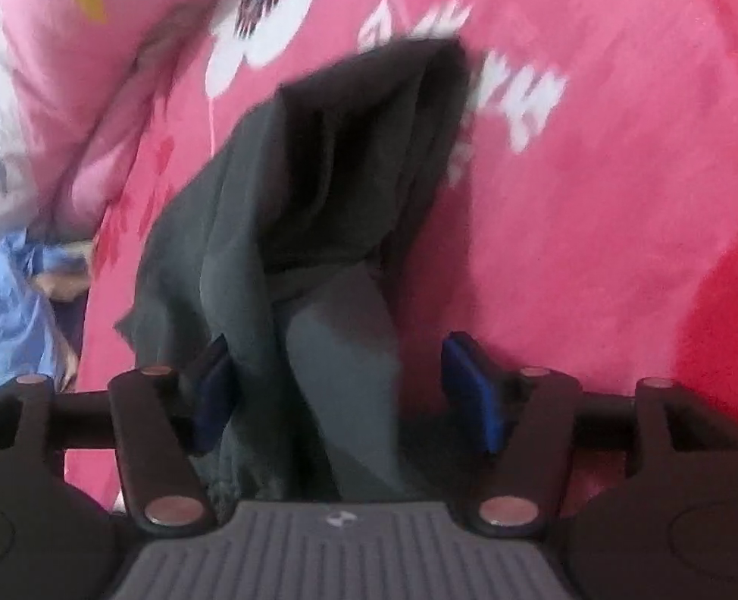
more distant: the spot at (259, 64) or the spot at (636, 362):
the spot at (259, 64)
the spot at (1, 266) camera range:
64.8 cm
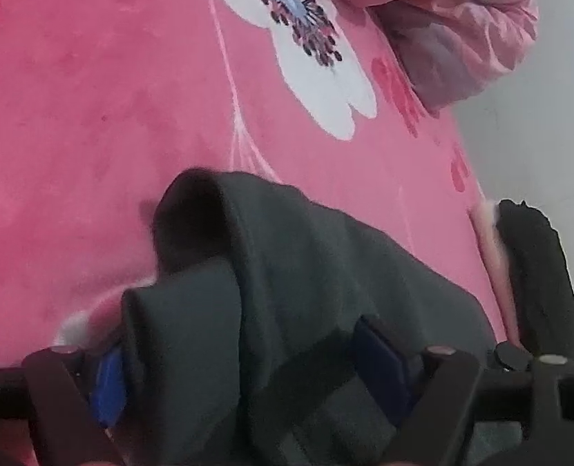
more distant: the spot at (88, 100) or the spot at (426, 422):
the spot at (88, 100)
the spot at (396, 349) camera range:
11.7 cm
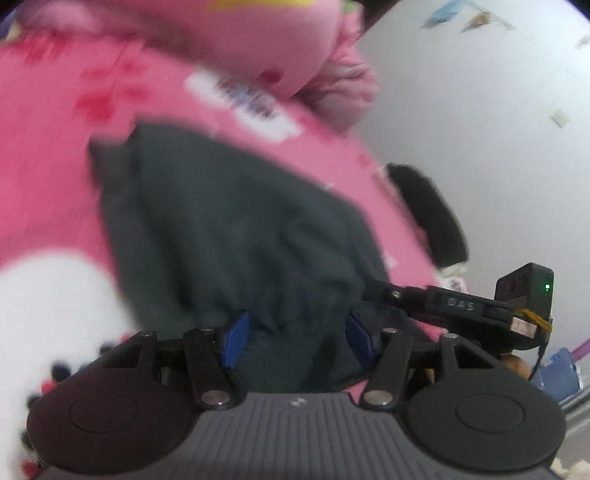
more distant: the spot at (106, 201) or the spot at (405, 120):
the spot at (405, 120)
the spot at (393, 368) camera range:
7.3 cm
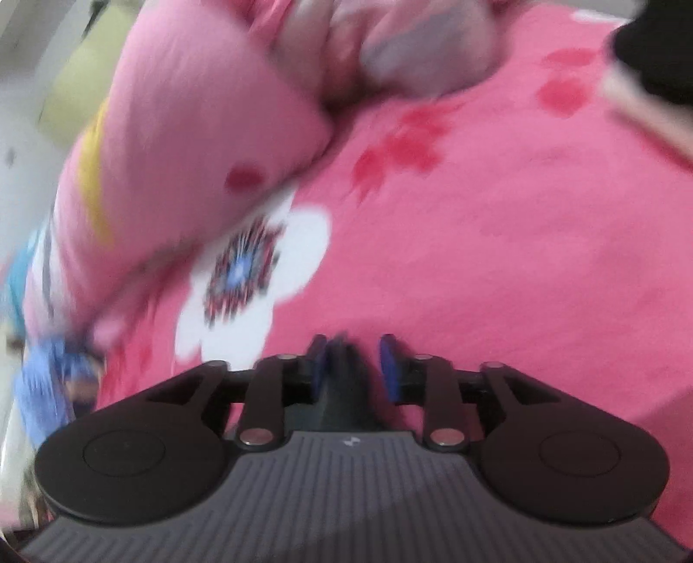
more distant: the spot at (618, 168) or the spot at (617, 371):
the spot at (618, 168)
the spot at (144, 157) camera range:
27.0 cm
